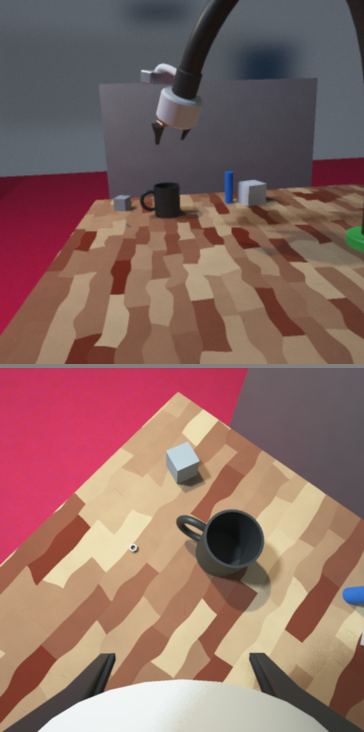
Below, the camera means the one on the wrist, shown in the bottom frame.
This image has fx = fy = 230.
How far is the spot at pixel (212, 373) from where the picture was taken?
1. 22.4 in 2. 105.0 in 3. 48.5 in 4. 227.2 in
3
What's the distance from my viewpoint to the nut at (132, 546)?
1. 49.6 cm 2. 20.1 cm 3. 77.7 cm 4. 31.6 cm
4
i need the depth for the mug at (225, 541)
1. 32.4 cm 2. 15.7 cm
1
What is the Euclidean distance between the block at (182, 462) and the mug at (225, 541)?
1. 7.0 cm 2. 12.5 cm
2
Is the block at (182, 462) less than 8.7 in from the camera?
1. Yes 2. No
2
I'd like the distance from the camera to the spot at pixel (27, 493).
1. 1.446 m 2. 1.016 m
2
